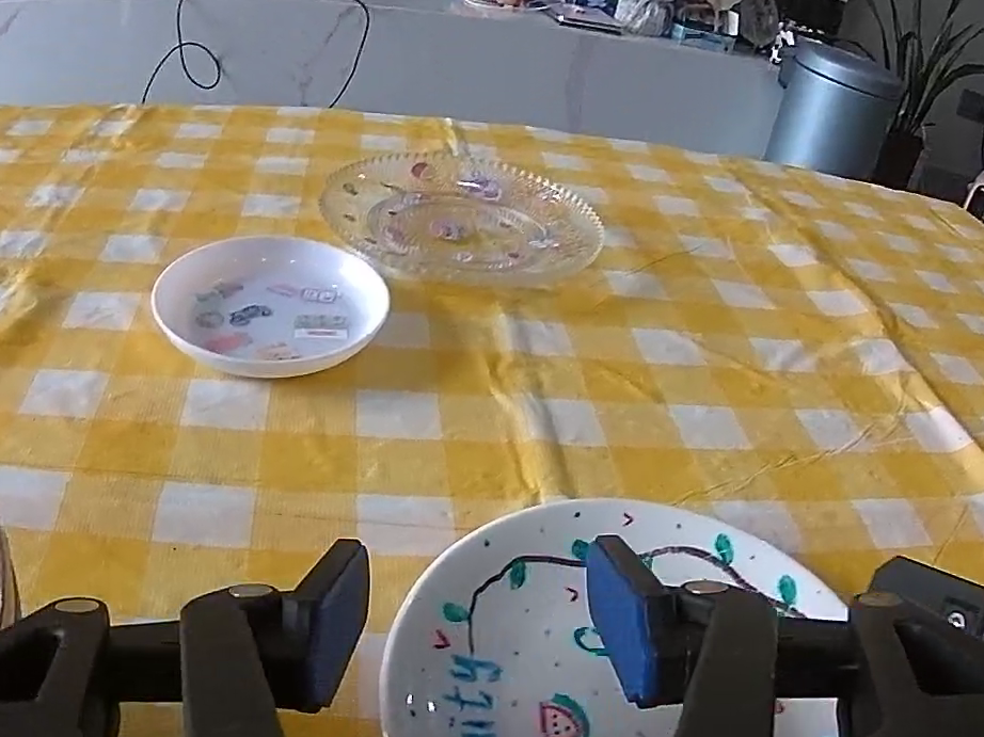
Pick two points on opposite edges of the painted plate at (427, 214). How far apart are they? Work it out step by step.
Physical span ≈ 14.2 cm
Opposite edges: (321, 205), (602, 230)
Span in pixels = √((602 − 321)² + (230 − 205)²) = 282 px
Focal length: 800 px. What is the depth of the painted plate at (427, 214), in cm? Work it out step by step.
Distance from the camera = focal length × physical span ÷ span in pixels = 800 × 14.2 ÷ 282 = 40.3 cm
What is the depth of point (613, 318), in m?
0.358
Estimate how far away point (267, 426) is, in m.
0.263
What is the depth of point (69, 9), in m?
1.244
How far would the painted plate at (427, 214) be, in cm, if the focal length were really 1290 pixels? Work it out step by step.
Distance from the camera = focal length × physical span ÷ span in pixels = 1290 × 14.2 ÷ 282 = 65.0 cm
